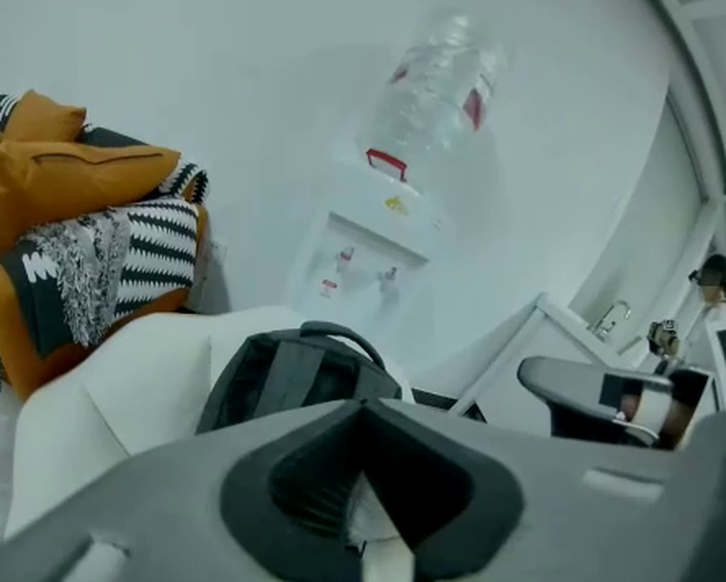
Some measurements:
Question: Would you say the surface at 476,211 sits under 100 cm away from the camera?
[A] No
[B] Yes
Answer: [B]

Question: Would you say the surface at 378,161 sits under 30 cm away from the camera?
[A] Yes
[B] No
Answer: [B]

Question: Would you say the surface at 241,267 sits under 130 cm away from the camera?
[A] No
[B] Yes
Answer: [B]

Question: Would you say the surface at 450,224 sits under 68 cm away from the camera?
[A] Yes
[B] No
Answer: [A]

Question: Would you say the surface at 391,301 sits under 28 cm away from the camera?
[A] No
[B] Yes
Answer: [A]

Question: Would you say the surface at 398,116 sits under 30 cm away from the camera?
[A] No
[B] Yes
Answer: [A]

